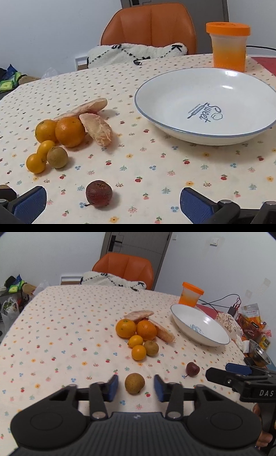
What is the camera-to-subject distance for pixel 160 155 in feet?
0.775

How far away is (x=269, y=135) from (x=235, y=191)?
0.110 meters

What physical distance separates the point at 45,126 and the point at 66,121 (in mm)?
34

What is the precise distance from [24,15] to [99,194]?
1905mm

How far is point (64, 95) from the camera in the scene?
0.447 metres

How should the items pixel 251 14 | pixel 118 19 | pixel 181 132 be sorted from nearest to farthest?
pixel 181 132, pixel 118 19, pixel 251 14

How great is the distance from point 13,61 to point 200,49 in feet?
5.585

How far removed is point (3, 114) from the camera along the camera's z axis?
1.375 ft

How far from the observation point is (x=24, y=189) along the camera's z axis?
0.687ft

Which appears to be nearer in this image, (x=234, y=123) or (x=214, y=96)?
(x=234, y=123)

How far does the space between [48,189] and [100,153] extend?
3.03 inches

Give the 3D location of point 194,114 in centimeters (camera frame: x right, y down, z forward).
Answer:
(8.0, 0.2, 29.3)

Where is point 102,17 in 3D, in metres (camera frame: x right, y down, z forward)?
(-0.267, -0.779, 1.610)

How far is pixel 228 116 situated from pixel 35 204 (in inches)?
10.14

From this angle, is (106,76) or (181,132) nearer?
(181,132)

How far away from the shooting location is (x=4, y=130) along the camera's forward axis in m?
0.349

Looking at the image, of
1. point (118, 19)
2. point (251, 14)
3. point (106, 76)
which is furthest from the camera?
point (251, 14)

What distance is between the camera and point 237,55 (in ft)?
1.344

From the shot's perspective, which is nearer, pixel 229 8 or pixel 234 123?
pixel 234 123

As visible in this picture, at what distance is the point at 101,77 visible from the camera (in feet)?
1.690

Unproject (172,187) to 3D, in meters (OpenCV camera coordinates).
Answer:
(0.035, 0.071, 0.192)

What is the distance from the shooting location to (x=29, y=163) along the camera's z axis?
0.224 metres

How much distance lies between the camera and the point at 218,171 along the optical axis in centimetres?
20.1
